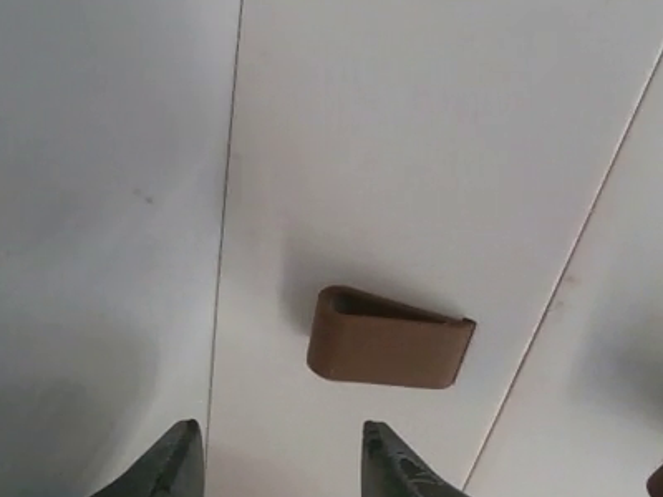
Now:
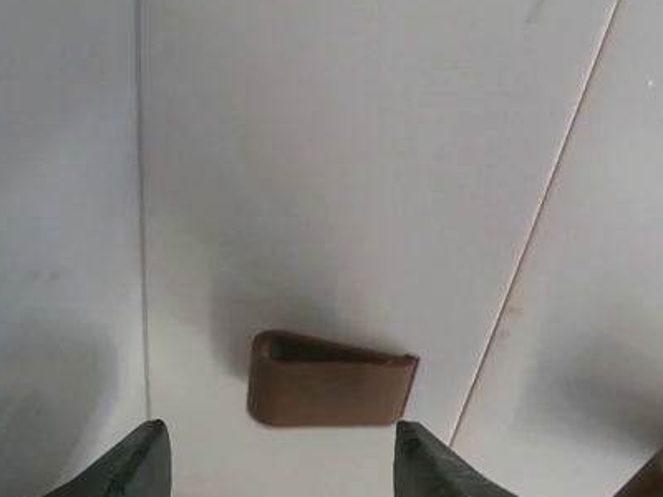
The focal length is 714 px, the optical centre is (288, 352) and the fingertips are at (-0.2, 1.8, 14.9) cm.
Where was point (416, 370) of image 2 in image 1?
[473, 333]
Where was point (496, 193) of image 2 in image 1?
[561, 163]
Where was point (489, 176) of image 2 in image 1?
[556, 146]
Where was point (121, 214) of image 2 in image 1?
[207, 175]
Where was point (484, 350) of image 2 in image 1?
[540, 318]
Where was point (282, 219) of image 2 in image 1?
[356, 179]
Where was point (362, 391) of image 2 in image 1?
[419, 351]
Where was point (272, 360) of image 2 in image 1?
[337, 312]
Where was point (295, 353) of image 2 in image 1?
[358, 308]
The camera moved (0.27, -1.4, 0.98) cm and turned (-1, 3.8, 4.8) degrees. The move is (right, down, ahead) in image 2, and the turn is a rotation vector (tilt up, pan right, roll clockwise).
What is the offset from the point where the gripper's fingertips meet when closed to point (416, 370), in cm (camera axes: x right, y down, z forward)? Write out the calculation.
Match in image 1: (473, 333)
Lens distortion: small
With the camera's turn undone = (473, 333) rotated by (1, -3.8, -4.8) degrees = (421, 308)
Parallax in y = 308 - 370 = -62 px
Pixels from centre = 308 - 352 = -44 px
Depth = (focal length * move down - pixels from centre * move ahead) / parallax = (714 * (-1.4) - (-44) * 0.98) / (-62) = (-999.6 - (-43.12)) / (-62) = -956.48 / (-62) = 15.4 cm
Right of the camera = (x - centre x) * depth / focal length = (416 - 288) * 15.4 / 714 = 2.8 cm
Down from the camera = (y - centre y) * depth / focal length = (370 - 352) * 15.4 / 714 = 0.4 cm
From the fingertips = (right, down, depth) - fingertips = (2.8, 0.4, 15.4) - (-0.2, 1.8, 14.9) = (3.0, -1.4, 0.5) cm
Would closing now pinch that exact spot? maybe
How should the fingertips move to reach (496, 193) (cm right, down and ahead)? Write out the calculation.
Match in image 1: (561, 163)
Lens distortion: small
With the camera's turn undone = (561, 163) rotated by (1, -3.8, -4.8) degrees = (492, 134)
Parallax in y = 134 - 193 = -59 px
Pixels from centre = 134 - 352 = -218 px
Depth = (focal length * move down - pixels from centre * move ahead) / parallax = (714 * (-1.4) - (-218) * 0.98) / (-59) = (-999.6 - (-213.64)) / (-59) = -785.96 / (-59) = 13.3 cm
Right of the camera = (x - centre x) * depth / focal length = (496 - 288) * 13.3 / 714 = 3.9 cm
Down from the camera = (y - centre y) * depth / focal length = (193 - 352) * 13.3 / 714 = -3.0 cm
From the fingertips = (right, down, depth) - fingertips = (3.9, -3.0, 13.3) - (-0.2, 1.8, 14.9) = (4.1, -4.8, -1.6) cm
Would closing now pinch that exact spot? no
